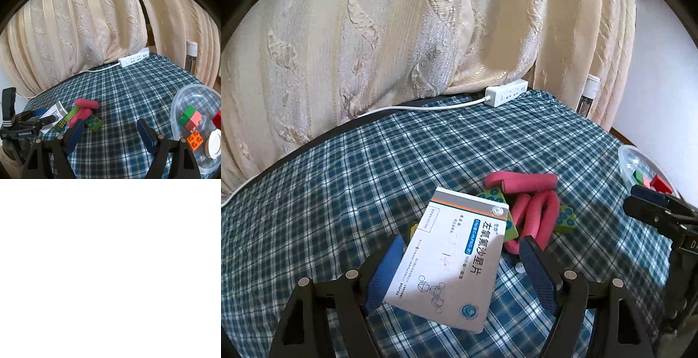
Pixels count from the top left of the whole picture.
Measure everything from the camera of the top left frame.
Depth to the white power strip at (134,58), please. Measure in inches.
Around 15.3 in

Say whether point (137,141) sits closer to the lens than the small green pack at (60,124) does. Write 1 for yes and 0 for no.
1

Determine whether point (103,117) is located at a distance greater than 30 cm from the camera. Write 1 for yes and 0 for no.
0

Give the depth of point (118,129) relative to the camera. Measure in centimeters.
Around 17.5 cm

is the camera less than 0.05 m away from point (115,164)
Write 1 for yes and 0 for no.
0

